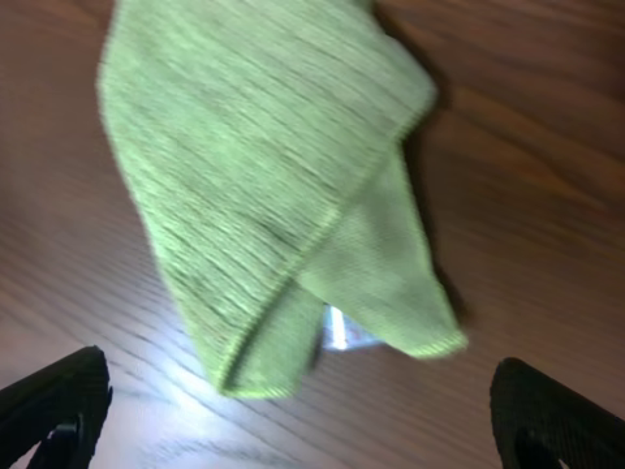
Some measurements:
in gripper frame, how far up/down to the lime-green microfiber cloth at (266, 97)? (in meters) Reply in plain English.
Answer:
For the arm to point straight at the lime-green microfiber cloth at (266, 97), its up/down shift in the gripper frame is 0.047 m up.
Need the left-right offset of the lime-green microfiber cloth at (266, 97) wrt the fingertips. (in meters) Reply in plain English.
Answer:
Taken left-right from the claw, the lime-green microfiber cloth at (266, 97) is located 0.016 m to the left.
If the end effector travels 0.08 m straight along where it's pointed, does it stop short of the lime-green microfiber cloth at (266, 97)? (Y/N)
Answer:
Y.
